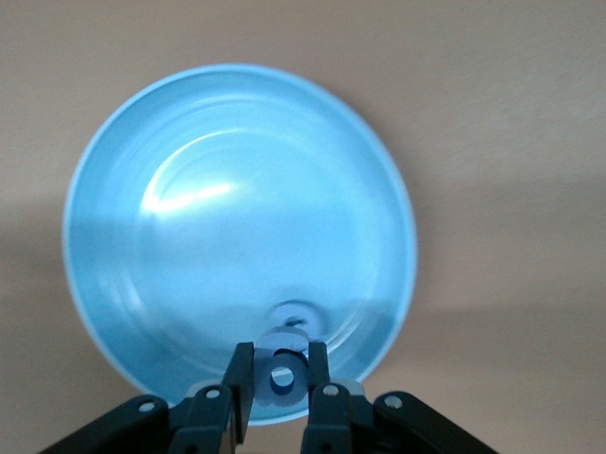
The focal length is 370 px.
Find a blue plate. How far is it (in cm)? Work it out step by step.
Position in the image: (239, 208)
Opposite edges: (63, 251), (410, 207)
Apparent span = sqrt((410 - 63)^2 + (251 - 207)^2) = 350 px
True span ≈ 19.4 cm
Distance from the camera = focal length * true span / apparent span = 370 * 19.4 / 350 = 20.5 cm
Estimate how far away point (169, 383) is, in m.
0.21
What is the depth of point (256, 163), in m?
0.21
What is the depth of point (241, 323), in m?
0.22
